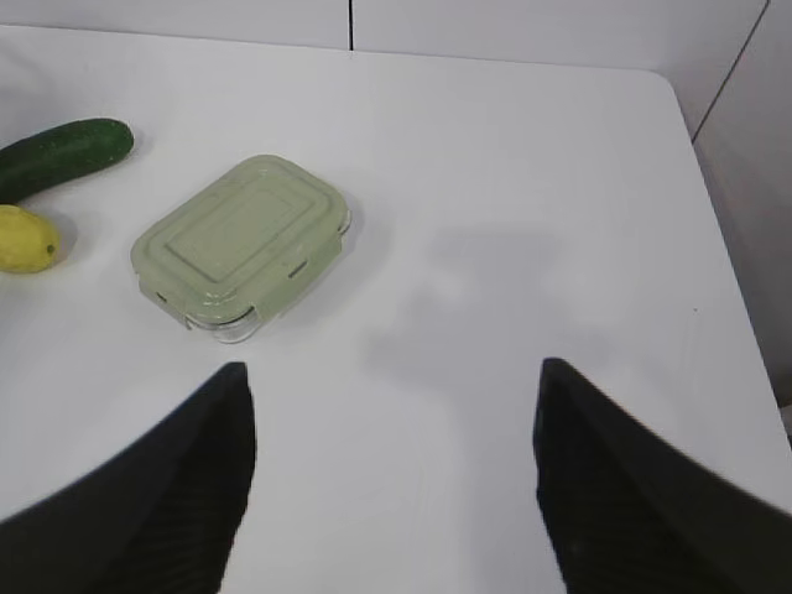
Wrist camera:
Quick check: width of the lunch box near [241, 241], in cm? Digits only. 14.7
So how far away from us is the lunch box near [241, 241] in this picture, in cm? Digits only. 41.6
